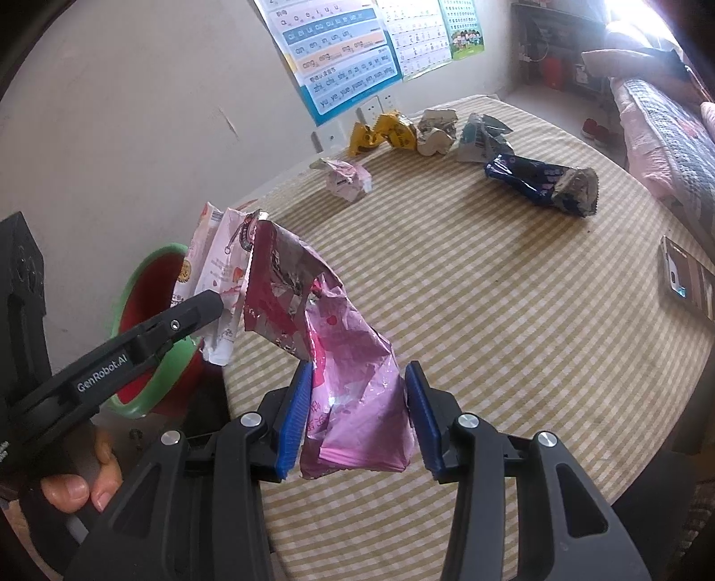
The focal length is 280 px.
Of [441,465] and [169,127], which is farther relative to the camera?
[169,127]

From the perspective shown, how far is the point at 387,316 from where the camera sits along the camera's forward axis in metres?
0.21

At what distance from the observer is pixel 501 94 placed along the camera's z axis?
1165mm

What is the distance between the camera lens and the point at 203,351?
14.9 centimetres

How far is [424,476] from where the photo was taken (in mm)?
144

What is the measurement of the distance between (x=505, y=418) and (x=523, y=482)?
0.334ft

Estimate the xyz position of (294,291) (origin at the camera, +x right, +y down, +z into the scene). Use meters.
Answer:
(-0.033, -0.005, 0.140)

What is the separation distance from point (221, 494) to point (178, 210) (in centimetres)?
60.2

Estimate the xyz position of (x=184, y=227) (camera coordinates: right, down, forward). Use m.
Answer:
(-0.383, -0.163, 0.500)

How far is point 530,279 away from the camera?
187 millimetres

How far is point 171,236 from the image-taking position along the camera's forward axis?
0.48 m

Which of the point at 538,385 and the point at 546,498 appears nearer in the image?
the point at 546,498

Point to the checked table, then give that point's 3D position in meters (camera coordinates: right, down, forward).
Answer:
(514, 277), at (0.124, -0.019, 0.192)

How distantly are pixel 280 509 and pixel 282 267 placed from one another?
6.75 inches

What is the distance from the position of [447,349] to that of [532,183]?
0.19 metres

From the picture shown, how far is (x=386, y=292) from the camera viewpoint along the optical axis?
0.22 m

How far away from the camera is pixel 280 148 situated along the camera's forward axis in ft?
1.88

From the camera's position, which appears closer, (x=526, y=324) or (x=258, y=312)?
(x=258, y=312)
